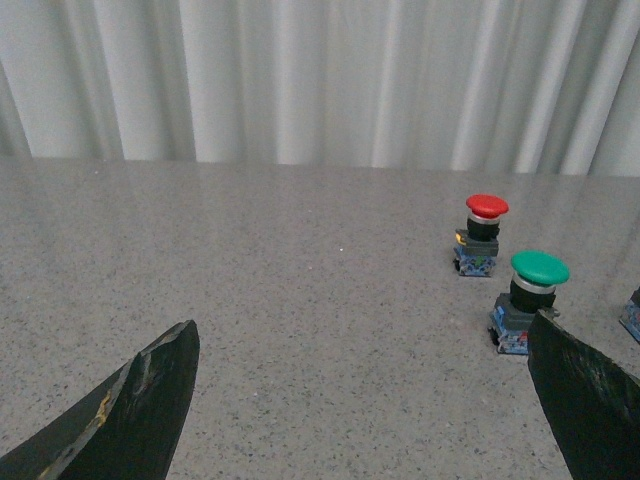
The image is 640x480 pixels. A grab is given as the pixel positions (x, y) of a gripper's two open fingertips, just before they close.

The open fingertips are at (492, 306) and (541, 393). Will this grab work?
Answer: No

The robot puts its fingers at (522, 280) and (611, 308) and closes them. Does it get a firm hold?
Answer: No

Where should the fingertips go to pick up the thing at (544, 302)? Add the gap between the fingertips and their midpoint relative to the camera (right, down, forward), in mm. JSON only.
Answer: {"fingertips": [[487, 283], [574, 312]], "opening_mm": 59, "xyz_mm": [153, 38, 290]}

